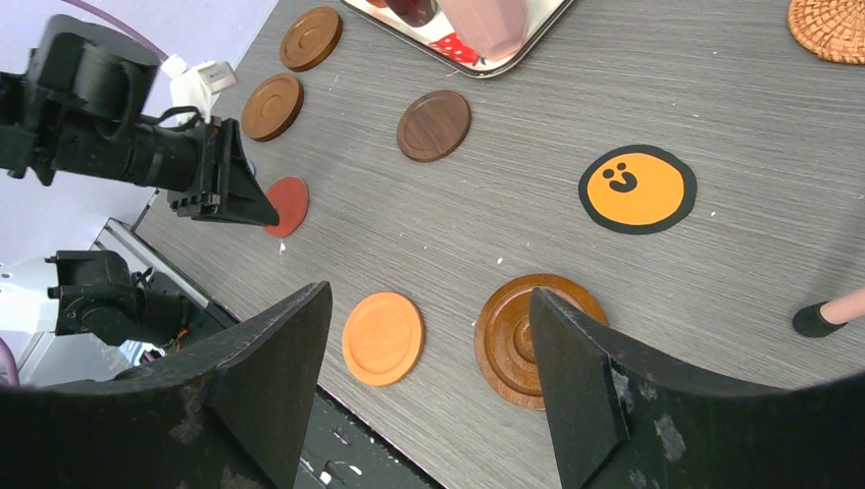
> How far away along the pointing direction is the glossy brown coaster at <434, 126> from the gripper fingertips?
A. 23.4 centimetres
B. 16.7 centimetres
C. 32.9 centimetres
C. 32.9 centimetres
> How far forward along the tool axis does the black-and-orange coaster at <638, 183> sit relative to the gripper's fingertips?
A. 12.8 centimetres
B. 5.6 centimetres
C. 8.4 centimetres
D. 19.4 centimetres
D. 19.4 centimetres
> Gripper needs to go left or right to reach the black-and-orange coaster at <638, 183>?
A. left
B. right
B. right
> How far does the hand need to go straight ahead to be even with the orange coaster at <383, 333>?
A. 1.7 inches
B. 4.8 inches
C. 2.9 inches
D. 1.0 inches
B. 4.8 inches
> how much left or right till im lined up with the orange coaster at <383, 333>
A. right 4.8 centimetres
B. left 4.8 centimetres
B. left 4.8 centimetres
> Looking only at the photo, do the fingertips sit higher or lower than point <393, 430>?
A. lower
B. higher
B. higher
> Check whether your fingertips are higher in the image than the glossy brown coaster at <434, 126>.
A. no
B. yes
A. no
